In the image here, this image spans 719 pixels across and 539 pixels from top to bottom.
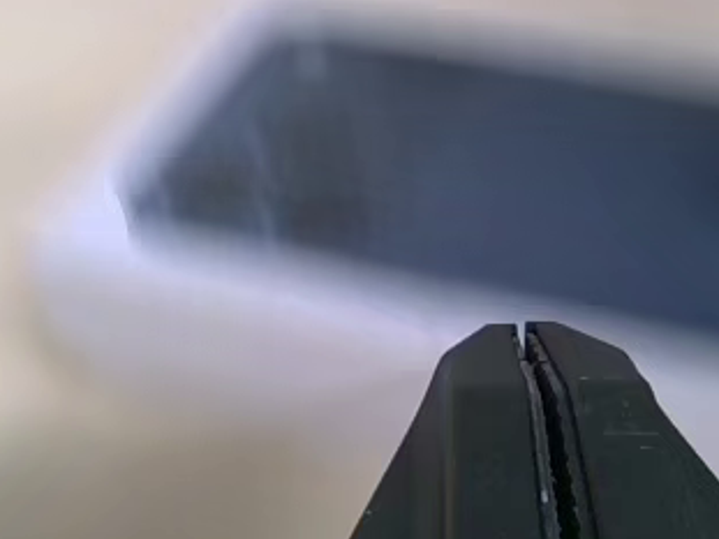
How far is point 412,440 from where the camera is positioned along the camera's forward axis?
7.6 cm

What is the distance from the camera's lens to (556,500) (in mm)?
67

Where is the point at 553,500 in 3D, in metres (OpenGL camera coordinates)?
(0.014, -0.017, -0.066)

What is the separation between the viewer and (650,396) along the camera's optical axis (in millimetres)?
74

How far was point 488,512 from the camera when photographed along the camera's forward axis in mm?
64

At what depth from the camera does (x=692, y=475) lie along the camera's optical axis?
0.218ft

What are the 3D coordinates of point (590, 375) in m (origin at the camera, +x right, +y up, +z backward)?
(0.020, -0.009, -0.077)

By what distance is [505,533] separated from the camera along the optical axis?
6.3cm

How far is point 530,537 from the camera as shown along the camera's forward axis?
6.2 cm

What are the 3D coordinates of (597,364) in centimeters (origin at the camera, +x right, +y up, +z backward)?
(2.1, -0.8, -7.9)

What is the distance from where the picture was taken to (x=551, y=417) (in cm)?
7.4

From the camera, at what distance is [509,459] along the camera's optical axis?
69 millimetres
